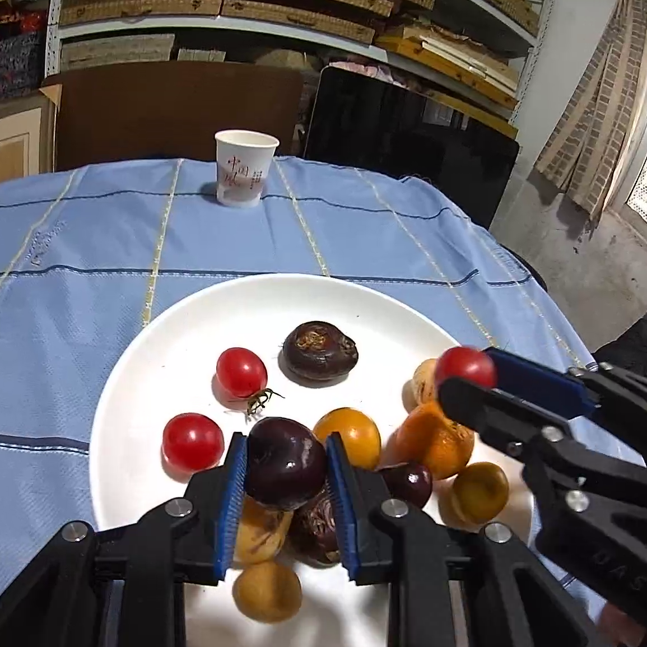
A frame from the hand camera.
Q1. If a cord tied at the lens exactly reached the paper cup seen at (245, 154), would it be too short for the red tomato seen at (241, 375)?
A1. no

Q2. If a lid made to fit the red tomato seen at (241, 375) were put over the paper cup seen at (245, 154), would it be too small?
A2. yes

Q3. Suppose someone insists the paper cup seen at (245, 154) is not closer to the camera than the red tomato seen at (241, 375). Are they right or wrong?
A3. right

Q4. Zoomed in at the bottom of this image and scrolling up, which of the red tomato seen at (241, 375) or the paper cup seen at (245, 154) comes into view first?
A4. the red tomato

